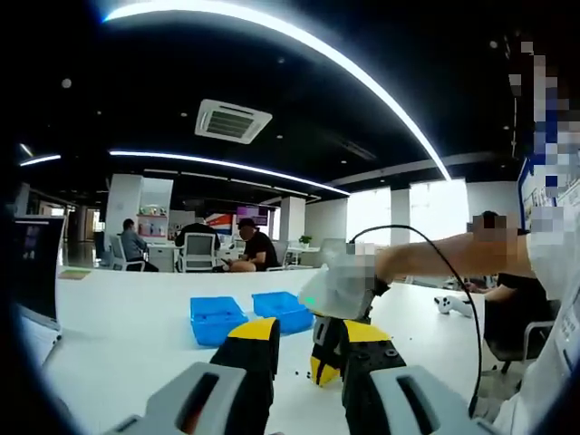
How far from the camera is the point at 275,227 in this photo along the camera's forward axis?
18.261 feet

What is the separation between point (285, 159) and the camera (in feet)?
12.619

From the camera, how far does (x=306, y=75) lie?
155.8cm

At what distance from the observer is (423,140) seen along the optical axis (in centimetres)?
226.0

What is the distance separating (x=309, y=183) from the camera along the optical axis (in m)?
4.857

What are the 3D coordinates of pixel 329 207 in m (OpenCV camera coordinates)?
(0.758, -0.803, 5.645)

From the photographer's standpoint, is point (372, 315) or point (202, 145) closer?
point (372, 315)

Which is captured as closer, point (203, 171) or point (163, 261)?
point (163, 261)

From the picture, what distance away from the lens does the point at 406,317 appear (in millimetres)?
486

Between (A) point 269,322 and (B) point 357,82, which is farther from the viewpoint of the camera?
(B) point 357,82

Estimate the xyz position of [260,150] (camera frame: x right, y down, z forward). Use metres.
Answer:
(-0.842, -1.628, 3.392)

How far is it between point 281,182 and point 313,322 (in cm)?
494.6

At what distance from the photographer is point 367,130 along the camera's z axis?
262.6 cm

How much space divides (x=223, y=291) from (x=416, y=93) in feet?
9.085

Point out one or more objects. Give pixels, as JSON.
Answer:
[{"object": "laptop", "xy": [35, 271]}]

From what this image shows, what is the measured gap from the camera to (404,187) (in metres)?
4.475

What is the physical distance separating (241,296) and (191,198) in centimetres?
518.2

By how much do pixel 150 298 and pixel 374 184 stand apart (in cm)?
524.5
